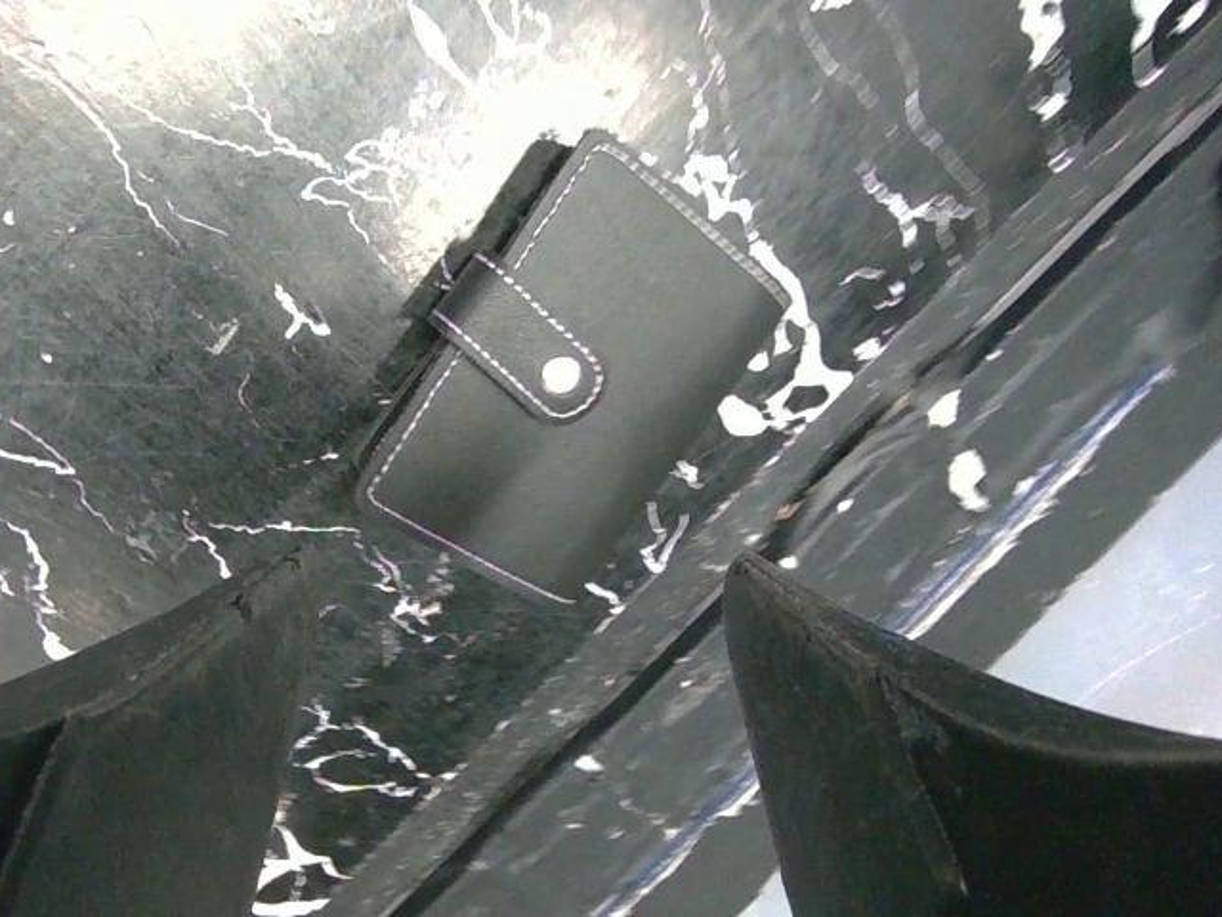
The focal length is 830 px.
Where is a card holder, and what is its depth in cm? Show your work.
Pixel: (604, 325)
Opposite edges: (439, 547), (686, 207)
Apparent span = √((686 − 439)² + (547 − 207)²) = 420 px
Actual span ≈ 10.3 cm
Distance = focal length × actual span ÷ apparent span = 830 × 10.3 ÷ 420 = 20.4 cm
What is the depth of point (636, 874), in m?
0.30
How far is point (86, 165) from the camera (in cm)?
16.8
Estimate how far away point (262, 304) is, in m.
0.19
